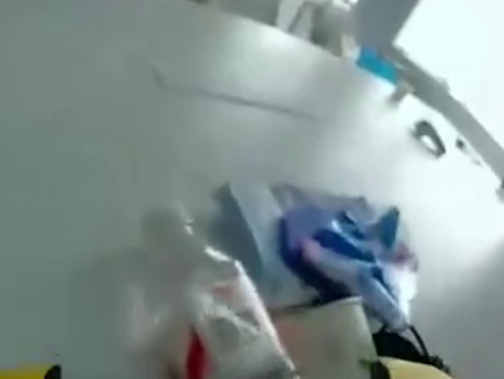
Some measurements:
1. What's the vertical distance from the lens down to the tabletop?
191 mm.
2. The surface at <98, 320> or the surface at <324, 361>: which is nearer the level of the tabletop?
The surface at <98, 320>.
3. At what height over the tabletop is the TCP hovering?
74 mm.
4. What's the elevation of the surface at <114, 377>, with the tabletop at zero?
0 mm.
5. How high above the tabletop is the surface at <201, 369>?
42 mm.
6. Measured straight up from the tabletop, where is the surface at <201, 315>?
50 mm.
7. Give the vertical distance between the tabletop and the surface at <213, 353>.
49 mm.
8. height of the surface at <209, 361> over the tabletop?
47 mm.
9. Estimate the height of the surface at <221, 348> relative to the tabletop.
51 mm.
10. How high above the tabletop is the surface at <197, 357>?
42 mm.
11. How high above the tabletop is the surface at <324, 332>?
59 mm.
